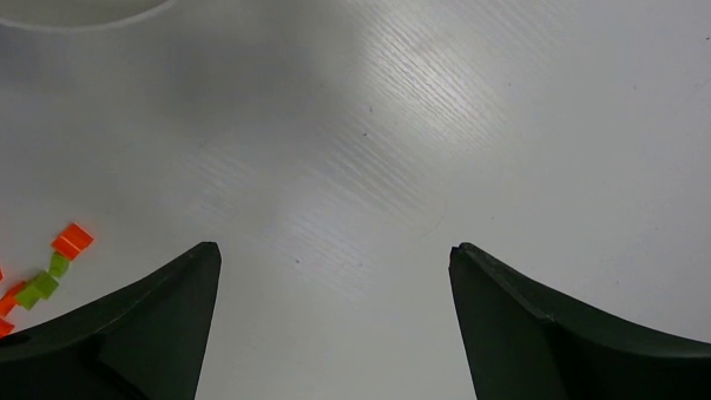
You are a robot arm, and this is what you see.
<question>jaws right of the lime-green lego at [59, 263]?</question>
<answer>Yes</answer>
<question>in the photo, which way should the gripper shift sideways to get in line with the orange lego at [76, 240]?</question>
<answer>Left</answer>
<question>Does 4 cm of forward motion overshoot the orange lego at [76, 240], in terms of where the gripper's fingertips end up?</question>
<answer>No</answer>
